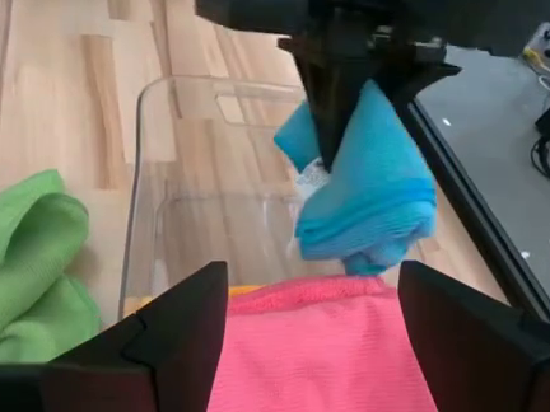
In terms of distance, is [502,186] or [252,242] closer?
[252,242]

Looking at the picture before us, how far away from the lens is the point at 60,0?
1.471 ft

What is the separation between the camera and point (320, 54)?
0.198 metres

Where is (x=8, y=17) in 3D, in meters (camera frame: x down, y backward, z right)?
(-0.190, -0.414, -0.268)

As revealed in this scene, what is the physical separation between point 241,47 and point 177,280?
298 millimetres

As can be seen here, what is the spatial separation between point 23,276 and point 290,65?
0.356 meters

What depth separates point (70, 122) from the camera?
0.354 m

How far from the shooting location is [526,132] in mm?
2057

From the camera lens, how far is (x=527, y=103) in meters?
2.231

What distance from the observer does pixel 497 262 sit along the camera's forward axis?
0.360m

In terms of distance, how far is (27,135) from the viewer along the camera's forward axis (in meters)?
0.336

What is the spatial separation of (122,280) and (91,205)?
68mm

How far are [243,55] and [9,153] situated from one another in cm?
26.0

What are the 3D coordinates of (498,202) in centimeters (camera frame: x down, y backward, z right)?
(-1.3, -170.5, 93.7)

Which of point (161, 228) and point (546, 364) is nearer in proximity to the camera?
point (546, 364)

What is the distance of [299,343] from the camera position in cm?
17.5

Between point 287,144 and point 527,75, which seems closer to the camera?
point 287,144

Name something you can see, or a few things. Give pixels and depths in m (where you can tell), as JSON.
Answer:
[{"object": "clear tray", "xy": [163, 115]}, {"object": "blue towel", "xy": [367, 192], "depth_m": 0.185}]
